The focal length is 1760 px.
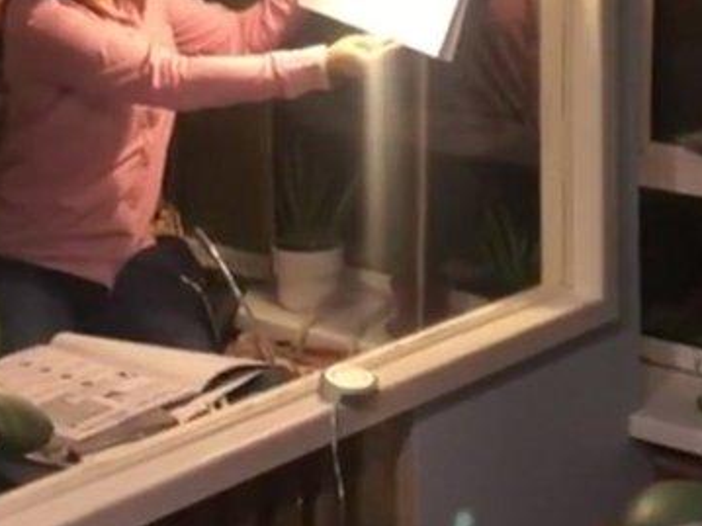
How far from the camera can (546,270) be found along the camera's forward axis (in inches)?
106

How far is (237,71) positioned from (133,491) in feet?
2.19

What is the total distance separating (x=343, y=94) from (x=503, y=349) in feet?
1.40

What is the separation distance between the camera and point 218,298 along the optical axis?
97.3 inches

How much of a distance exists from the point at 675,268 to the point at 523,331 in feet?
1.30

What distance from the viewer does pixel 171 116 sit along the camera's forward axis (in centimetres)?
239

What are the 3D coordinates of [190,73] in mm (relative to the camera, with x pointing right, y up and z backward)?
(-217, 257, -2389)

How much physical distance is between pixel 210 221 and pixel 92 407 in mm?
421

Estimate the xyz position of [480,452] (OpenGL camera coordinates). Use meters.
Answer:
(0.18, -0.27, -2.51)

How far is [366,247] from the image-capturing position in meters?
2.60

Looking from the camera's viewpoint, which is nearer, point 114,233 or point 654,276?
point 114,233

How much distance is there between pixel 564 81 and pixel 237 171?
0.51m

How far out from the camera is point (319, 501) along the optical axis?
232cm

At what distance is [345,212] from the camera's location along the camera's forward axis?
260 cm

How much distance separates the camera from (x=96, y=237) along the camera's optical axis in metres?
2.35

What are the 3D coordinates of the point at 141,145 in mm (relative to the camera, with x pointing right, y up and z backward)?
(-280, 157, -2369)

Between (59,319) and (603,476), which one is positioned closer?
(59,319)

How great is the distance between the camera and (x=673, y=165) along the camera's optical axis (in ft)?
9.01

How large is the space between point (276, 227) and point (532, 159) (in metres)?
0.42

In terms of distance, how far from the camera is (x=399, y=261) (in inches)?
102
